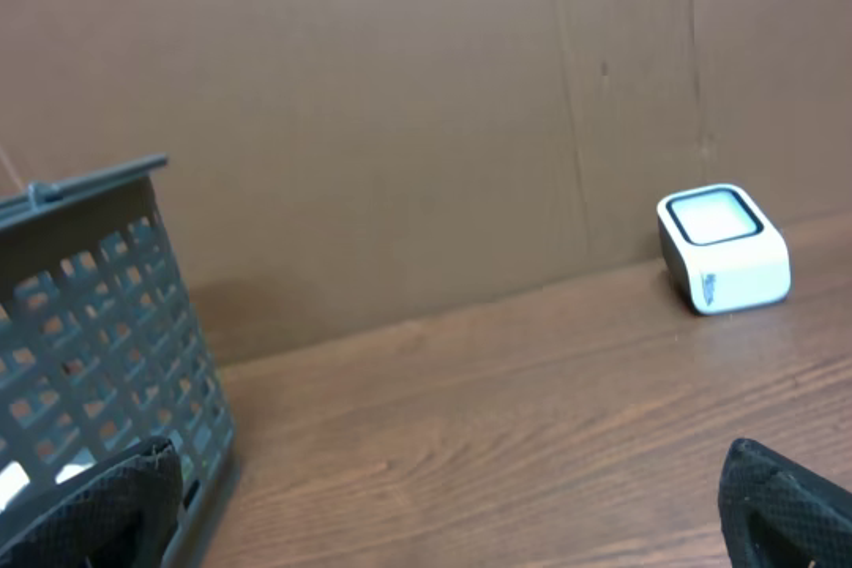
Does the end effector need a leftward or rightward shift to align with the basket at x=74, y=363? left
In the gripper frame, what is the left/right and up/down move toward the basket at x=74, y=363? 0.208 m left, then 0.093 m down
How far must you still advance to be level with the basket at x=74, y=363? about 0.167 m
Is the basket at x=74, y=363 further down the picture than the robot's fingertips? no
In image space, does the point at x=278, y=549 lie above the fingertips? no
